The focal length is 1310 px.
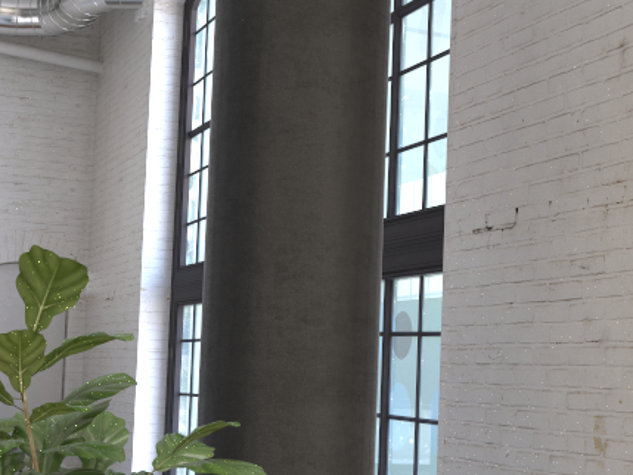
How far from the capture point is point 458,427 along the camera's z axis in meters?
5.33

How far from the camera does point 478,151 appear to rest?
5343mm

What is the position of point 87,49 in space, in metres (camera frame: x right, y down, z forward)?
(-2.28, -1.87, 13.05)

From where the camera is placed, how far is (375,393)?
3793 mm

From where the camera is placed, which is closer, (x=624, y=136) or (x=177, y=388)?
(x=624, y=136)

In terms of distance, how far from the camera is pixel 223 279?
3.71m

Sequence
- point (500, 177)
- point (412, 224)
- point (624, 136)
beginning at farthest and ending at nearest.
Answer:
1. point (412, 224)
2. point (500, 177)
3. point (624, 136)

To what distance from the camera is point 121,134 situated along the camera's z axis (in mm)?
11787

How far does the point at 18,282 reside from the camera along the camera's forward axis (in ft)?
4.95

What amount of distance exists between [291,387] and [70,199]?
9583 mm

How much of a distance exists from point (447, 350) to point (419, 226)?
1.09m

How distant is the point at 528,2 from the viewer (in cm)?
505

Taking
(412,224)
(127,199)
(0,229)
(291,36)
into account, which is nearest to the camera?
(291,36)

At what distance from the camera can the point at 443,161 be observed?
20.9ft

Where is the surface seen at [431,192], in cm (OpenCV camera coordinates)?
(56, -22, 646)

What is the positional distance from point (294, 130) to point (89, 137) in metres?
9.59

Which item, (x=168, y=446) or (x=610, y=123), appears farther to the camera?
(x=610, y=123)

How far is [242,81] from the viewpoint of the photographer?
374 cm

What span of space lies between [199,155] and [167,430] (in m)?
2.24

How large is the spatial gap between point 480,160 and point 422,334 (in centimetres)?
134

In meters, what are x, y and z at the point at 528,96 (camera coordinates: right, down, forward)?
(0.80, -0.53, 5.00)

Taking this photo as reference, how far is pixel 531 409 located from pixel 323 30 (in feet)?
5.92

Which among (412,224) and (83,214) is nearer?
(412,224)
